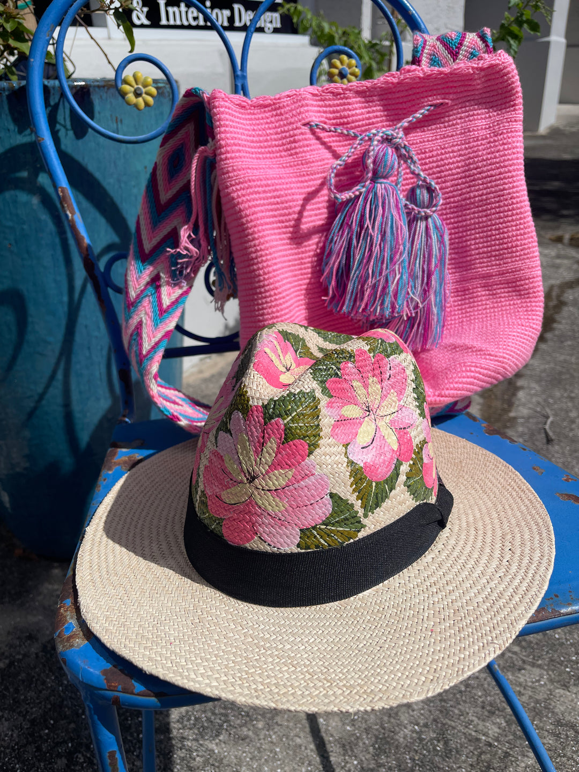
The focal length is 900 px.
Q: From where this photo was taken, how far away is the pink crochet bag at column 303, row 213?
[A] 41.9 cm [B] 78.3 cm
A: B
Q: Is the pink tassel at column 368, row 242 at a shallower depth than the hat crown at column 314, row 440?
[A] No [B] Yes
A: A
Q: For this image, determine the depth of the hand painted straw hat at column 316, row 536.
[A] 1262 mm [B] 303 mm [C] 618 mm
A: C
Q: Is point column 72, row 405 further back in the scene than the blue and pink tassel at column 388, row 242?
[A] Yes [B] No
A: A
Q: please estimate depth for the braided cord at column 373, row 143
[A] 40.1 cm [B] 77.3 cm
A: B
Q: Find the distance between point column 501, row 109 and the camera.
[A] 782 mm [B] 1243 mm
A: A
